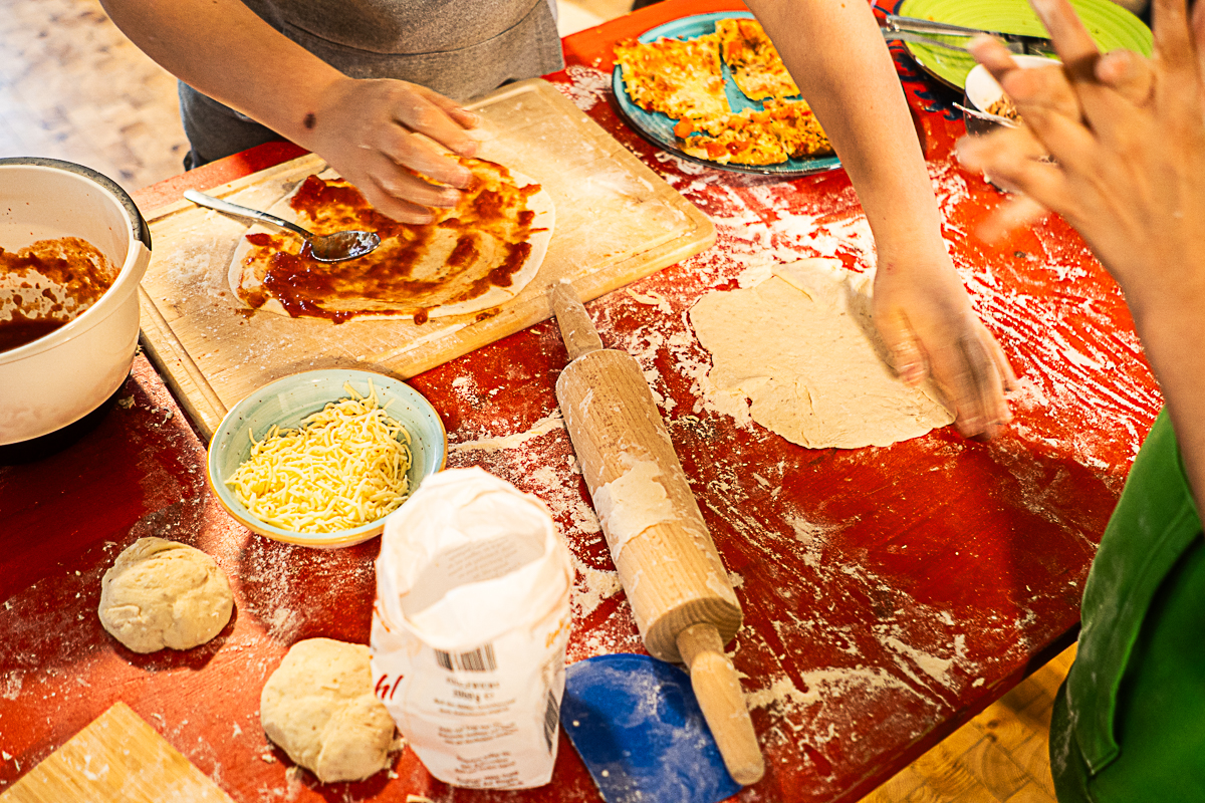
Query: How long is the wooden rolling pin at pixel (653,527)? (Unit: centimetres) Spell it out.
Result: Thirty-four centimetres
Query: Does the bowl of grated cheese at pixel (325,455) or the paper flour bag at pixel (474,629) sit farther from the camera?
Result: The bowl of grated cheese
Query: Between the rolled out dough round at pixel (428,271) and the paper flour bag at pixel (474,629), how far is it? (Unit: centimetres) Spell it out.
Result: Forty-six centimetres
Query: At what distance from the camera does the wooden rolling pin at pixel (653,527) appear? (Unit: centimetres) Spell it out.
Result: Sixty-five centimetres
